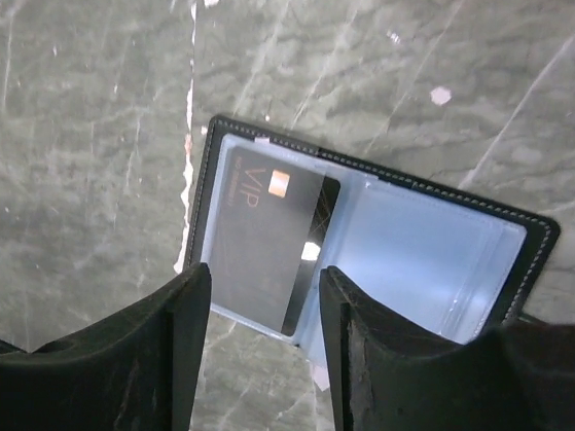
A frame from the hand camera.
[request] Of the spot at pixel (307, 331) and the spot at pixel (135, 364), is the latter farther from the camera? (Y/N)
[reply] N
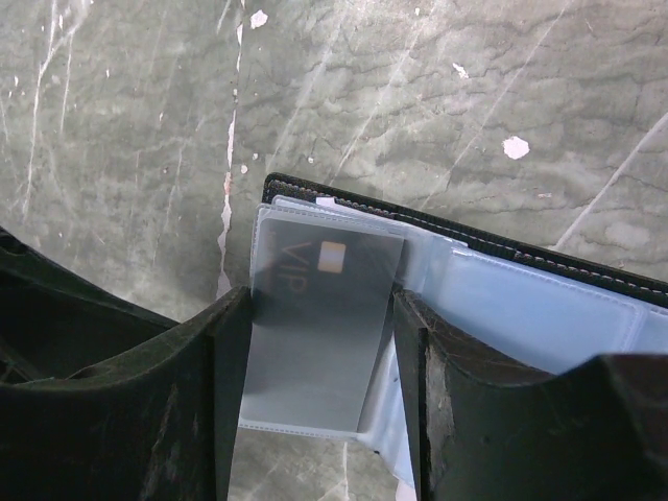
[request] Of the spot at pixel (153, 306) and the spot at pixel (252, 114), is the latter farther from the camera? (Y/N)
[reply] N
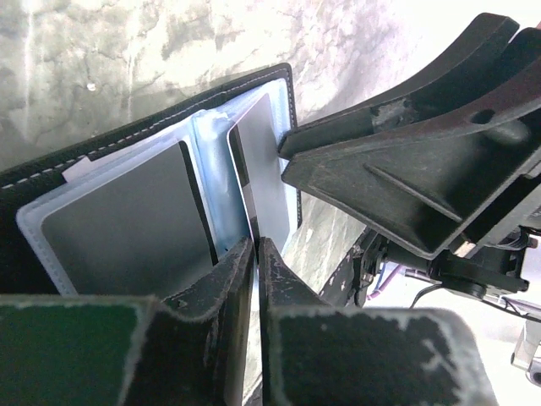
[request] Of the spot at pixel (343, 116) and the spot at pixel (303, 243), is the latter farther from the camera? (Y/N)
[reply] Y
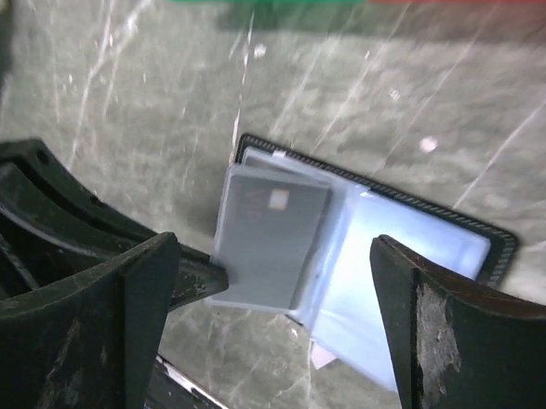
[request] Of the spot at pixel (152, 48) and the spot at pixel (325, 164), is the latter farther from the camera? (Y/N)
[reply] N
